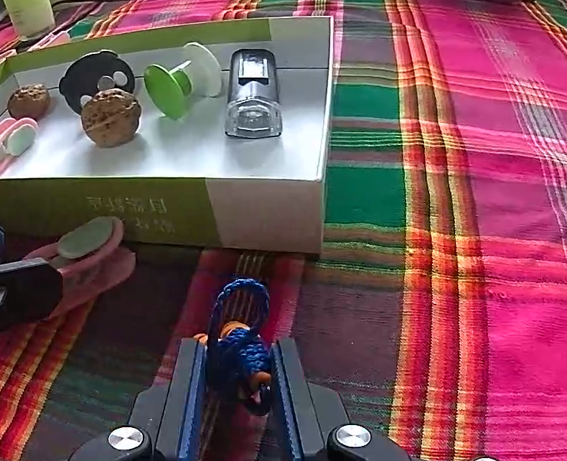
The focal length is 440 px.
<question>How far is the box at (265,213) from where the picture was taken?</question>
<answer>Depth: 0.147 meters.</answer>
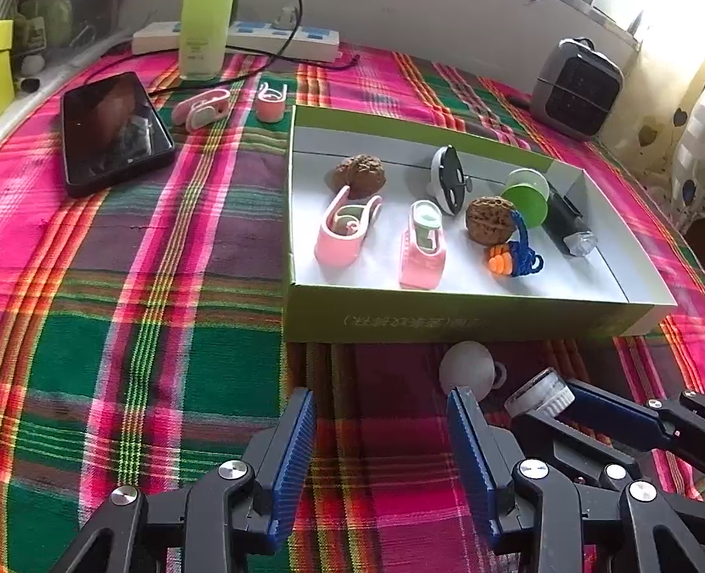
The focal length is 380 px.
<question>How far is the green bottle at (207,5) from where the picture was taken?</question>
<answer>Depth: 0.242 meters.</answer>
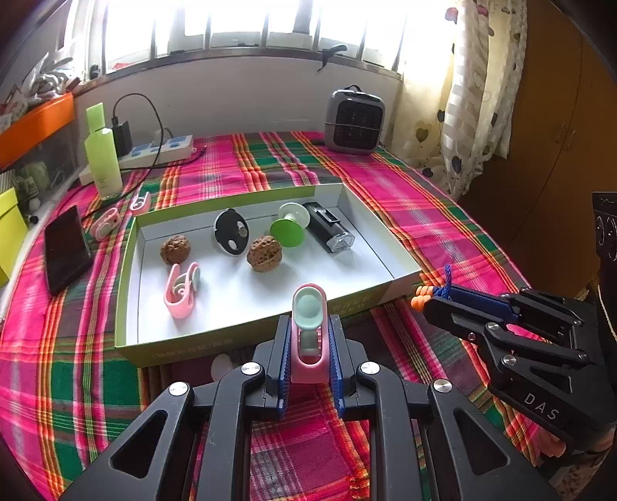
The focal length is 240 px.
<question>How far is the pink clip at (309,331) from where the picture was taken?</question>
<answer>Depth: 0.106 meters.</answer>
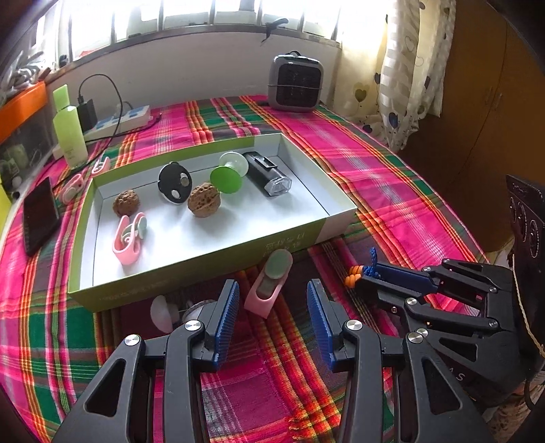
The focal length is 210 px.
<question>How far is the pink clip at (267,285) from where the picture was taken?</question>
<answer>Depth: 0.136 meters.</answer>
